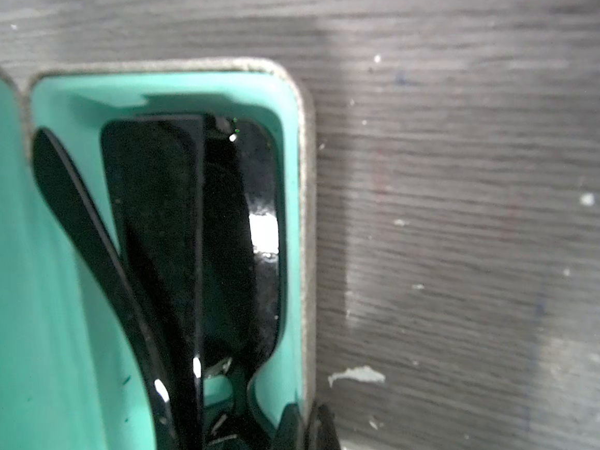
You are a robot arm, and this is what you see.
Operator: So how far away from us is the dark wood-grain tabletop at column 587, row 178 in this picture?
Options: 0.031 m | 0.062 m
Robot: 0.062 m
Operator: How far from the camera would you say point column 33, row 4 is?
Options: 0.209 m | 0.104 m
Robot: 0.104 m
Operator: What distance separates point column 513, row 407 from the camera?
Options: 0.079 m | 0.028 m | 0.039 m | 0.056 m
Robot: 0.079 m
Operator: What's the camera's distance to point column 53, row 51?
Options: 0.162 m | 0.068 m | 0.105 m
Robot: 0.105 m
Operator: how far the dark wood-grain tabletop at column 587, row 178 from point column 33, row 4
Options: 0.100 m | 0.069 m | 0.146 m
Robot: 0.146 m
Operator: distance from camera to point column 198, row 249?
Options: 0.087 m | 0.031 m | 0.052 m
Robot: 0.087 m
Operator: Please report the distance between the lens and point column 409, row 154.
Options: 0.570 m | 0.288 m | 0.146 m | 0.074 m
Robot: 0.074 m
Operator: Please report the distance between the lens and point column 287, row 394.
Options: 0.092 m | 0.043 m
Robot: 0.092 m
